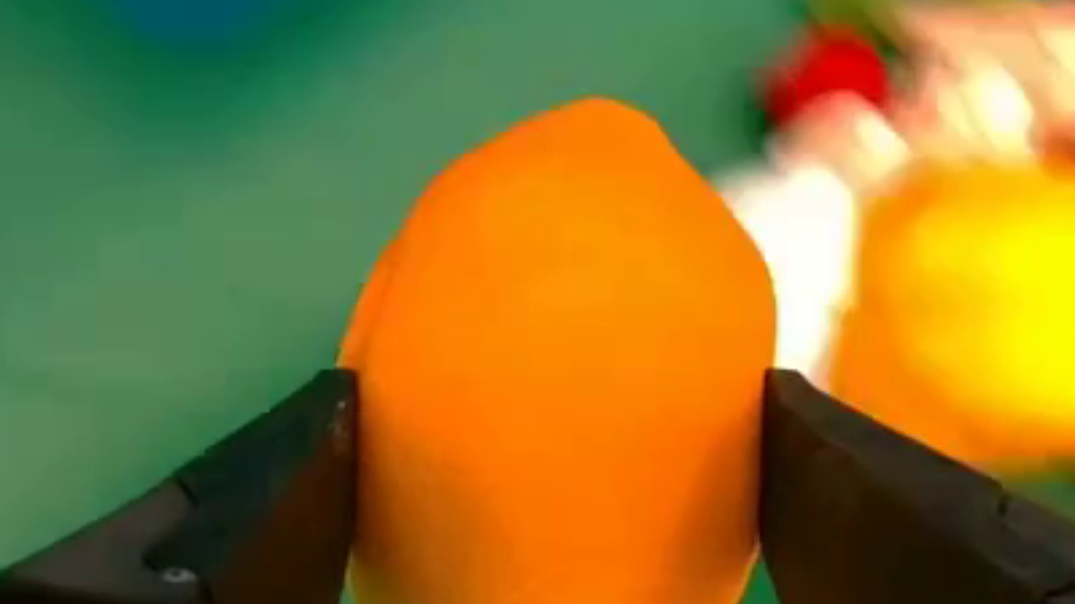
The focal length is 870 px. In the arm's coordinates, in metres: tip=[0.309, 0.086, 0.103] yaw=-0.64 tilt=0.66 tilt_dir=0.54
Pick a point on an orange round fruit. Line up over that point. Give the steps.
Orange round fruit: at (556, 408)
Where the gripper would land: (529, 411)
Gap right in the image ~ -0.005 m, ignoring height (the point only appears right of the landing spot because of the viewpoint)
Gap up in the image ~ -0.001 m
Image right, in the arm's axes = (cos(yaw), sin(yaw)) = (cos(-0.64), sin(-0.64)) = (0.802, -0.597)
Image up, in the arm's axes = (-sin(yaw), cos(yaw)) = (0.597, 0.802)
Move = gap right * image right + gap up * image up = -0.005 * (0.802, -0.597) + (-0.001) * (0.597, 0.802) = (-0.005, 0.002) m
Target = tip + move = (0.309, 0.086) + (-0.005, 0.002) = (0.304, 0.088) m
Length of the move = sqrt((-0.005)**2 + 0.002**2) = 0.005 m
Lined up before the move (within 0.02 m)? 0.005 < 0.02, so yes
